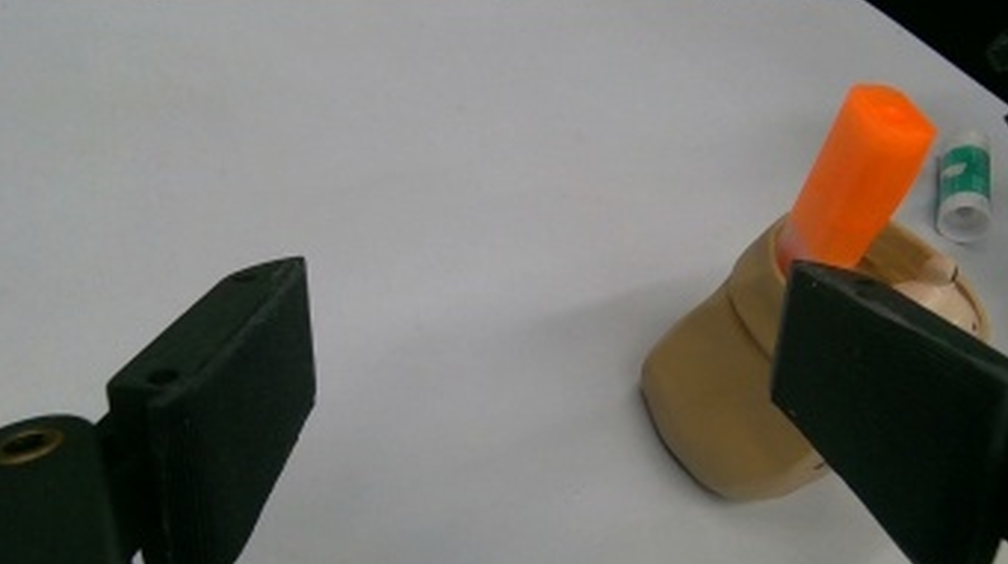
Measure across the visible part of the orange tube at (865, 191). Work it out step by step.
True size ≈ 2.1 cm
Endpoints: (815, 168), (895, 206)
Apparent size = √((895 - 815)² + (206 - 168)²) = 89 px
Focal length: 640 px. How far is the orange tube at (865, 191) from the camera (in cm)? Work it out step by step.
Distance = focal length × true size / apparent size = 640 × 2.1 / 89 = 15.1 cm
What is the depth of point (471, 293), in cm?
25.2
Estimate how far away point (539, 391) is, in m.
0.231
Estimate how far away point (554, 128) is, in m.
0.336
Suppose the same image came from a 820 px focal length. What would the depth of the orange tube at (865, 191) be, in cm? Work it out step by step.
Distance = focal length × true size / apparent size = 820 × 2.1 / 89 = 19.3 cm
